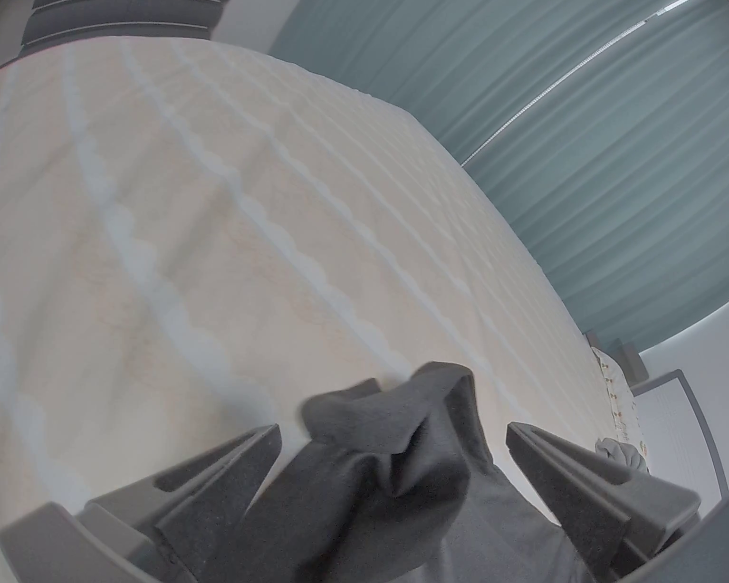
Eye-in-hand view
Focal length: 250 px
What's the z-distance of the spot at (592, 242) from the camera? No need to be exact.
98 cm.
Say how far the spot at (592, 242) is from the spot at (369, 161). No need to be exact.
138 cm.
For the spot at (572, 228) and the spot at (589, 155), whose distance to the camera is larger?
The spot at (572, 228).
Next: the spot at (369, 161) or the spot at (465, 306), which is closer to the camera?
The spot at (465, 306).
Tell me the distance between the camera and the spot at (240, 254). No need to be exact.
13 cm.
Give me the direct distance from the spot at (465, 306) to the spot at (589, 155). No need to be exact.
132 cm.
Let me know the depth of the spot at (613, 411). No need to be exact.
64 cm.
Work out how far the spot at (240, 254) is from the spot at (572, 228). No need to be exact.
149 cm.
